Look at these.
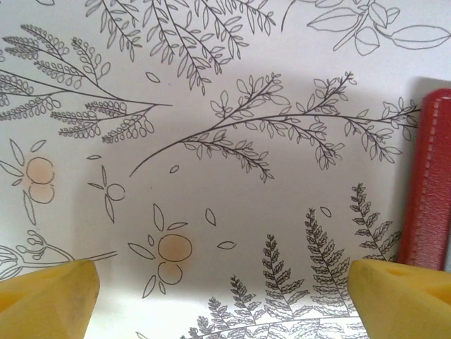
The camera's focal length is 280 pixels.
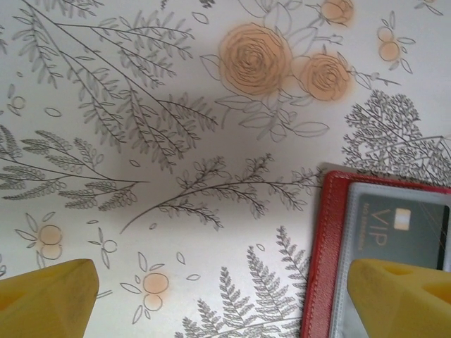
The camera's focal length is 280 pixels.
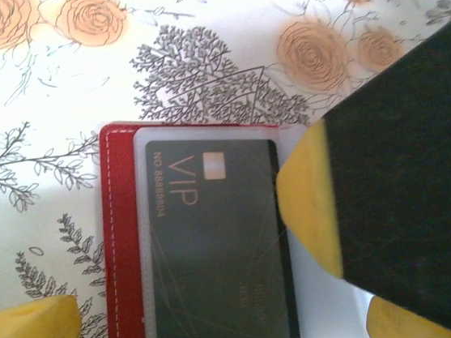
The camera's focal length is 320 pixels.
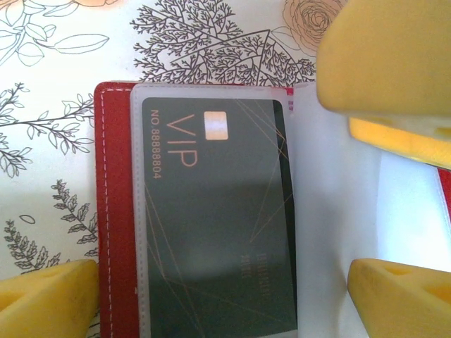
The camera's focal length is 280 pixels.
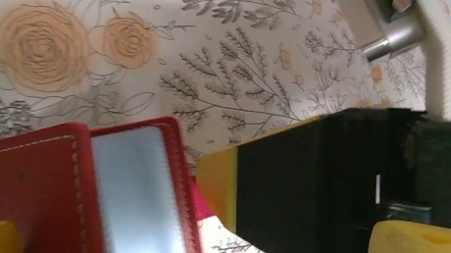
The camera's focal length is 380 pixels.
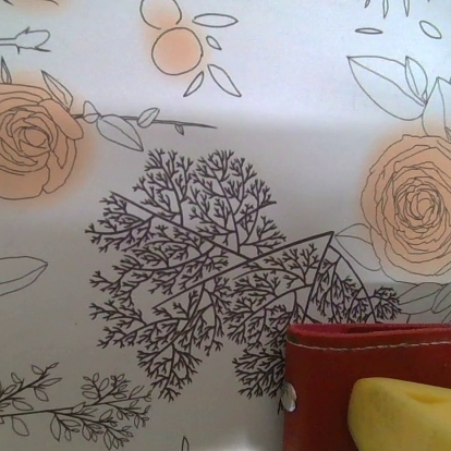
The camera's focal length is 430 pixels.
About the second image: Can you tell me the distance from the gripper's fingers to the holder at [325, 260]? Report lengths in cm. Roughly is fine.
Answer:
7 cm
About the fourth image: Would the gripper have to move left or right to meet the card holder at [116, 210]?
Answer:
Left
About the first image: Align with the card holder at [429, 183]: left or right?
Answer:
Right
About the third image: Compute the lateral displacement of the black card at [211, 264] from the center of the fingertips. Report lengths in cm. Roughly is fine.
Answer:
1 cm to the left
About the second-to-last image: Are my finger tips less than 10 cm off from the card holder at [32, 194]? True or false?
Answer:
True
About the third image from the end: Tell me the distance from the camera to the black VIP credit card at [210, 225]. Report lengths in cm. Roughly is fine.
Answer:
10 cm
